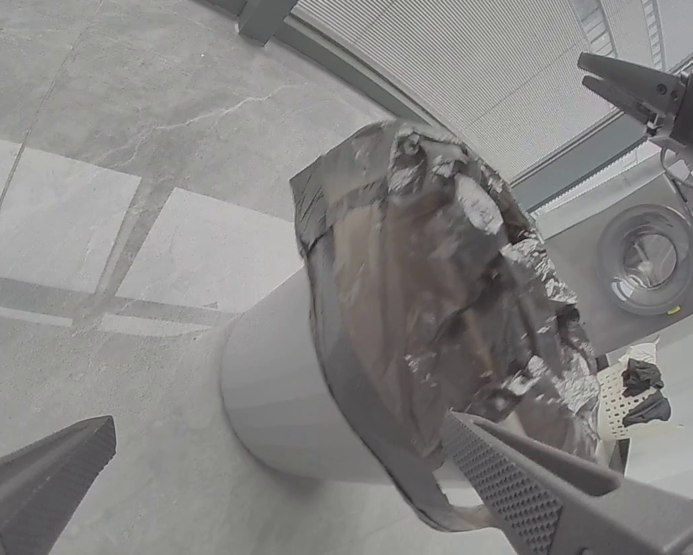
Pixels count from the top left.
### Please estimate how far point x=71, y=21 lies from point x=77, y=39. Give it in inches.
about 1.7 inches

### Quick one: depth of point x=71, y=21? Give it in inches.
about 11.1 inches

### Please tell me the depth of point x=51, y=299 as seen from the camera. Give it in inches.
about 8.1 inches

